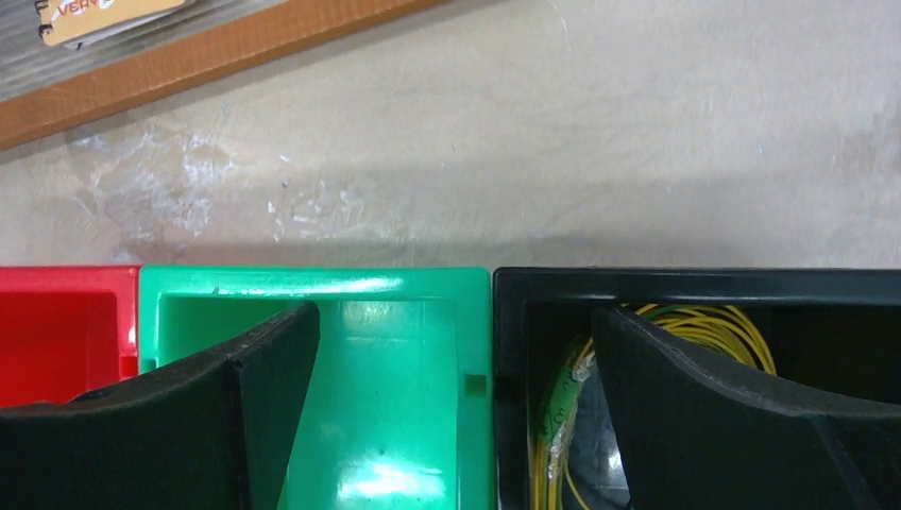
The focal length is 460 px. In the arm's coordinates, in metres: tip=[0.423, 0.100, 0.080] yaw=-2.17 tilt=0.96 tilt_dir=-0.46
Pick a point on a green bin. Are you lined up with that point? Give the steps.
Green bin: pixel (392, 443)
Where the gripper would land, going straight down: (483, 302)
Offset right in the picture ≈ -0.044 m
Offset up in the picture ≈ -0.068 m
Picture right, in the arm's axes = (cos(yaw), sin(yaw)) = (cos(-2.17), sin(-2.17)) = (-0.564, -0.826)
Picture up, in the arm's axes = (-sin(yaw), cos(yaw)) = (0.826, -0.564)
Move = offset right × picture right + offset up × picture up = -0.044 × (-0.564, -0.826) + (-0.068) × (0.826, -0.564) = (-0.031, 0.075) m
Goal = tip + move = (0.423, 0.100) + (-0.031, 0.075) = (0.392, 0.175) m
Distance to move = √((-0.031)² + 0.075²) = 0.081 m
Lined up (within 0.02 m)? 0.081 ≥ 0.02, so no
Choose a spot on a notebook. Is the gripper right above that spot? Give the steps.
Notebook: pixel (80, 21)
Where the gripper would land, going straight down: (483, 302)
Offset right in the picture ≈ -0.189 m
Offset up in the picture ≈ 0.134 m
Picture right, in the arm's axes = (cos(yaw), sin(yaw)) = (cos(-2.17), sin(-2.17)) = (-0.564, -0.826)
Picture up, in the arm's axes = (-sin(yaw), cos(yaw)) = (0.826, -0.564)
Move = offset right × picture right + offset up × picture up = -0.189 × (-0.564, -0.826) + 0.134 × (0.826, -0.564) = (0.217, 0.081) m
Goal = tip + move = (0.423, 0.100) + (0.217, 0.081) = (0.640, 0.181) m
Distance to move = √(0.217² + 0.081²) = 0.232 m
Lined up (within 0.02 m)? 0.232 ≥ 0.02, so no
